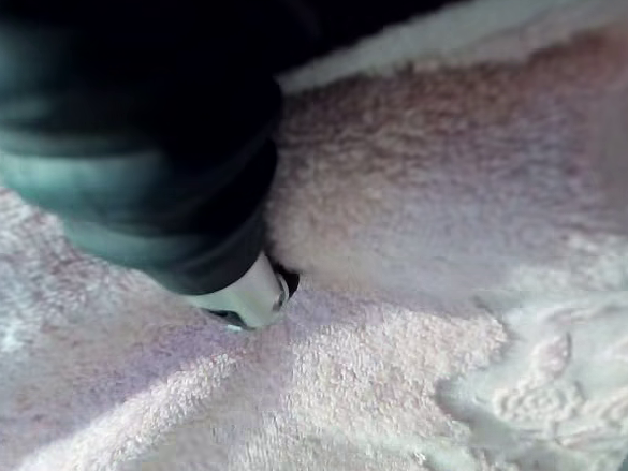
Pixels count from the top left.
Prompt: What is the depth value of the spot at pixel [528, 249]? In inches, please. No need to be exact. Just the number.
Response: 3

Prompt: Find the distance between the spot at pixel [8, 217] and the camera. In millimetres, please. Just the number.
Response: 71

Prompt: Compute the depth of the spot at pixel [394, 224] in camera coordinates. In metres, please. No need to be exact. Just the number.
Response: 0.07

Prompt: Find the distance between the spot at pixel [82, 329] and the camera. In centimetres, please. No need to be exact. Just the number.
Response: 8

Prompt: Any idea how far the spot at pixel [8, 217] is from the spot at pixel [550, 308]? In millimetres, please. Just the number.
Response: 131

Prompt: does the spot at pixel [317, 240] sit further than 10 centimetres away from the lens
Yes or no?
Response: No

